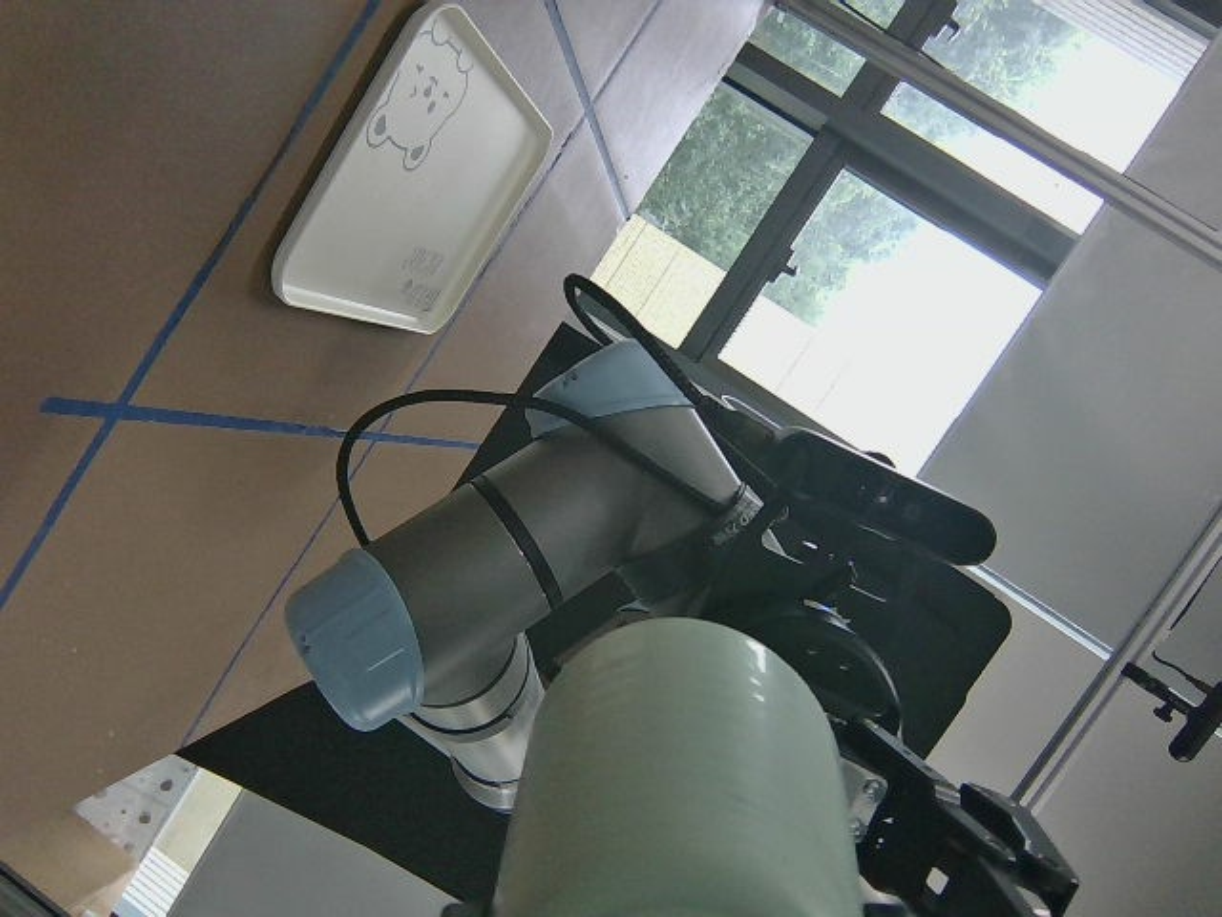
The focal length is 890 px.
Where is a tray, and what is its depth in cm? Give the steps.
Pixel: (413, 199)
Edge pixels: (348, 315), (495, 56)
Apparent size = sqrt((495 - 348)^2 + (315 - 56)^2) = 298 px
Physical size ≈ 22.2 cm
Depth = focal length * physical size / apparent size = 890 * 22.2 / 298 = 66.3 cm
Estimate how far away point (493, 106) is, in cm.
70.0
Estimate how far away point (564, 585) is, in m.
0.443
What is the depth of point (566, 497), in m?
0.438
